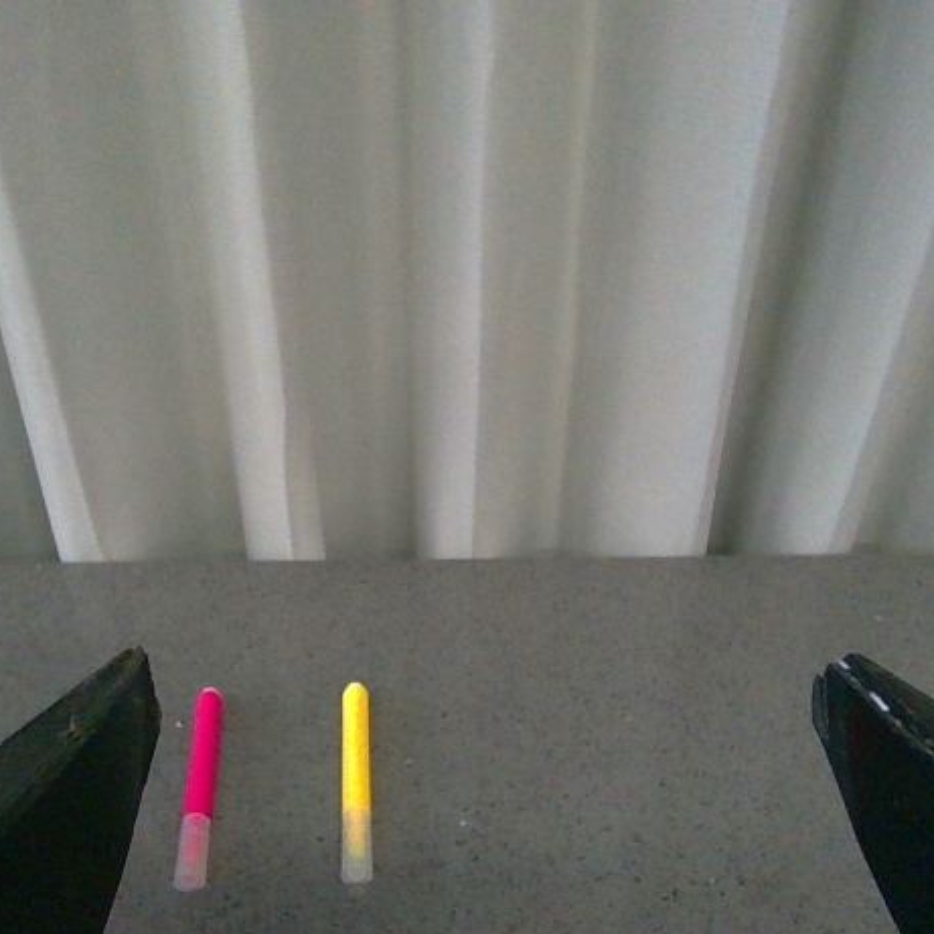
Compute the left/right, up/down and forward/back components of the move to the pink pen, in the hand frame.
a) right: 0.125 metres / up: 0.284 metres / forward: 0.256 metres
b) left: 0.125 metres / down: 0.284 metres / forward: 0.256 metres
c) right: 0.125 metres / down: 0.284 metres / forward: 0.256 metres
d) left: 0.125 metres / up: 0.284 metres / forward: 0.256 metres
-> b)
